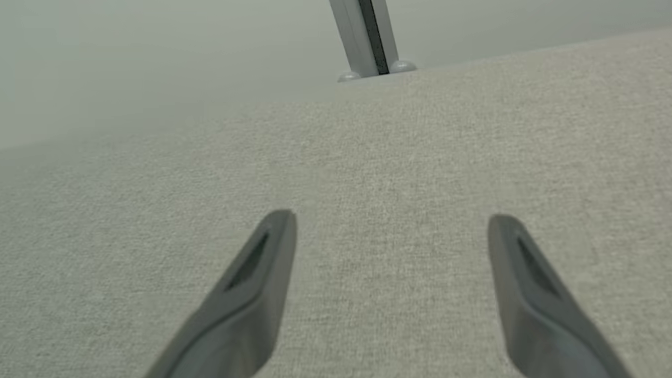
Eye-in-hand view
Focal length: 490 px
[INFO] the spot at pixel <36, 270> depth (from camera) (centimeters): 29.2
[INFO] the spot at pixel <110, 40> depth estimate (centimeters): 73.4
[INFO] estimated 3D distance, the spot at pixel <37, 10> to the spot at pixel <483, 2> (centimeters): 60.4
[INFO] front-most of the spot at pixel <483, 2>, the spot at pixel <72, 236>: spot at pixel <72, 236>
